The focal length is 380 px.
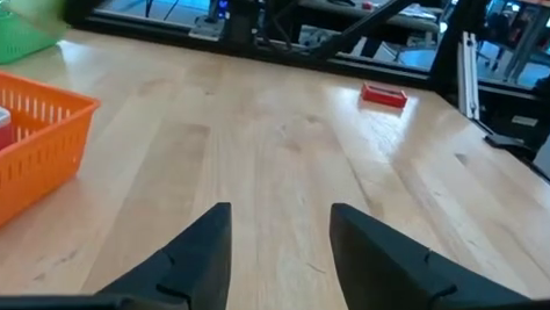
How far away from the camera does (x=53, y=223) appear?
21.9 cm

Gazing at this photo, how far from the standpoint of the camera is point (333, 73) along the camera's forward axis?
645 millimetres

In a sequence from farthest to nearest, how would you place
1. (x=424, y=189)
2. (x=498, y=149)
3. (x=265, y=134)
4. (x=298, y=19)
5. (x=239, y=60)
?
(x=298, y=19) → (x=239, y=60) → (x=498, y=149) → (x=265, y=134) → (x=424, y=189)

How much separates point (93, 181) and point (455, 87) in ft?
1.971

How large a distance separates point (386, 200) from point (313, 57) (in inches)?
14.60

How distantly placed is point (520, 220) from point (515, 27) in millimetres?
4539

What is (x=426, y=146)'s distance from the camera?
448mm

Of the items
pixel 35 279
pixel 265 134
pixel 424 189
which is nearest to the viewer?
pixel 35 279

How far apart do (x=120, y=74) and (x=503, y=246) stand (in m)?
0.431

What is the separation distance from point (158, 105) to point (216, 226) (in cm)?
33.7

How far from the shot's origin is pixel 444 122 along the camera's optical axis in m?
0.543

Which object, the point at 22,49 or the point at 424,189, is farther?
the point at 22,49

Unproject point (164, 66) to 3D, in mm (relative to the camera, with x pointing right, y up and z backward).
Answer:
(-154, 122, -509)

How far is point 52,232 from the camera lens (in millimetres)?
213

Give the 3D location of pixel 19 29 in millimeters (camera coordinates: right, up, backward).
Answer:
(-298, 146, -410)

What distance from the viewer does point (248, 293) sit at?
8.25 inches

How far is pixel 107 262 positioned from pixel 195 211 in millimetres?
70

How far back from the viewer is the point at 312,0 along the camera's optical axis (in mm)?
944

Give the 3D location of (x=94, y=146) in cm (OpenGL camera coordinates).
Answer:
(-15.0, 0.7, -30.1)

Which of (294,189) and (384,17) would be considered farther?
(384,17)

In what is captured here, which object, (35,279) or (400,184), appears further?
(400,184)

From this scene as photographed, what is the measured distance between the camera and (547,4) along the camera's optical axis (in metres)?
3.716

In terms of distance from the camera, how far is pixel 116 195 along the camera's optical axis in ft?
0.836
